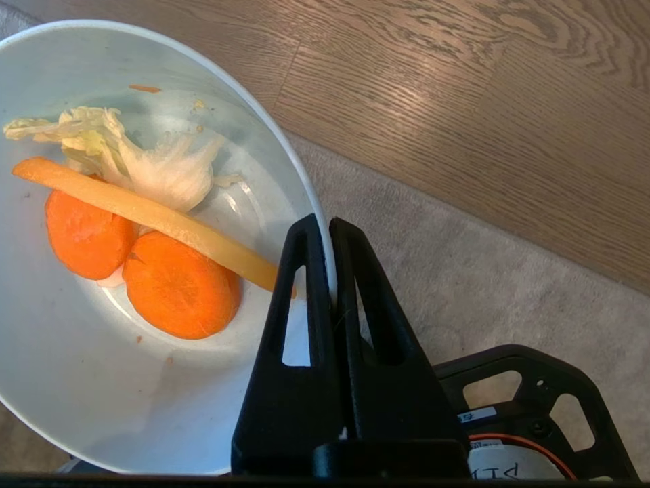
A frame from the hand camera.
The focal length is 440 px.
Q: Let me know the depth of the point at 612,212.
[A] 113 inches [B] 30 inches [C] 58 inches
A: [B]
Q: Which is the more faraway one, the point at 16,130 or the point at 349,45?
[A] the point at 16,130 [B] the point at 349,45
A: [B]
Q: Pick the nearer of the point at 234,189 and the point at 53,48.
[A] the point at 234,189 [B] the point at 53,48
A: [B]
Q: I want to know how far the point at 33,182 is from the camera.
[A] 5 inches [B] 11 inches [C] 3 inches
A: [A]
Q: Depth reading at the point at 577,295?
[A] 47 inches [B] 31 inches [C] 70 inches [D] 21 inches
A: [B]
